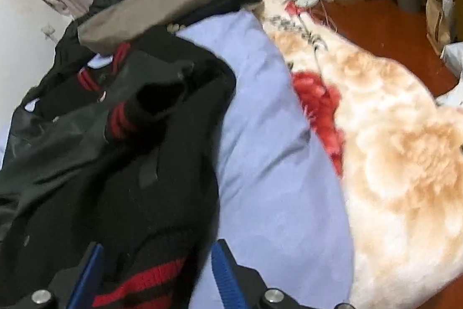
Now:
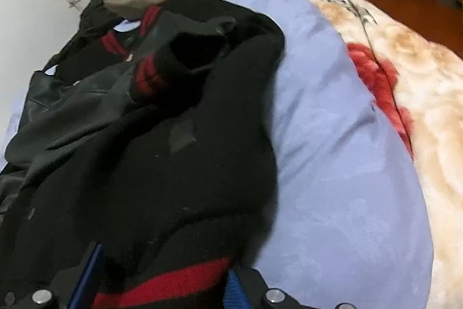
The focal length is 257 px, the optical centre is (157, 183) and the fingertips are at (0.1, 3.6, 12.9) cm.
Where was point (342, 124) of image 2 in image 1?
[268, 157]
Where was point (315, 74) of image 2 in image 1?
[255, 113]
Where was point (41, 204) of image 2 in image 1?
[35, 231]
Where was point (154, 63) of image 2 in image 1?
[124, 111]
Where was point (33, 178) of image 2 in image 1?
[24, 209]
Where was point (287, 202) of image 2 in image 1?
[225, 219]
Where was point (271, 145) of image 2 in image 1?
[215, 176]
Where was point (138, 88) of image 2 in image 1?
[111, 132]
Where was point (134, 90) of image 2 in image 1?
[109, 134]
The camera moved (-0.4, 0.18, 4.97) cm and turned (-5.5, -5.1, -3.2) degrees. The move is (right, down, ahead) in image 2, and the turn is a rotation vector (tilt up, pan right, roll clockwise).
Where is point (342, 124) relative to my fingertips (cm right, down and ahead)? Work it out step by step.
In image 1: (268, 157)
Lens distortion: too large to triangulate
Estimated depth ≈ 11.2 cm
Right of the camera ≈ 10.2 cm
Down from the camera ≈ -3.2 cm
Offset = (right, down, depth) - fingertips = (10.2, -3.2, 11.2) - (0.1, 3.6, 12.9) = (10.1, -6.8, -1.7) cm
Between the fingers? no
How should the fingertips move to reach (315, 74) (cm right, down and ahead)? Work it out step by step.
In image 1: (255, 113)
Lens distortion: too large to triangulate
Estimated depth ≈ 14.8 cm
Right of the camera ≈ 11.4 cm
Down from the camera ≈ -7.9 cm
Offset = (right, down, depth) - fingertips = (11.4, -7.9, 14.8) - (0.1, 3.6, 12.9) = (11.3, -11.5, 1.9) cm
Between the fingers? no
